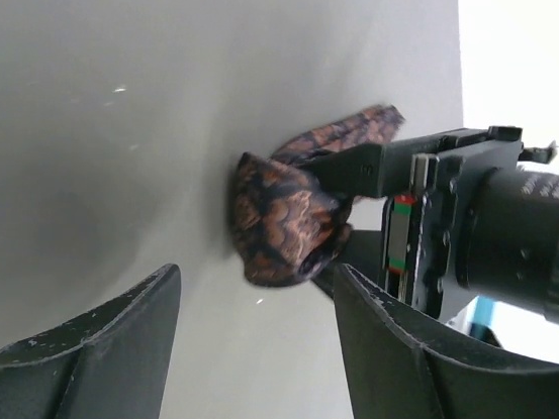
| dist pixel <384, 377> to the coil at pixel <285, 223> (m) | 0.09 |
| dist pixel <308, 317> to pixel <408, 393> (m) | 0.24 |
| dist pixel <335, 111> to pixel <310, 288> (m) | 0.13 |
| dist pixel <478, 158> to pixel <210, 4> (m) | 0.13 |
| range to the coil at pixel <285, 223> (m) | 0.17 |
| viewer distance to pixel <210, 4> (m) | 0.17 |
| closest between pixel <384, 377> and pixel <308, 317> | pixel <384, 377> |
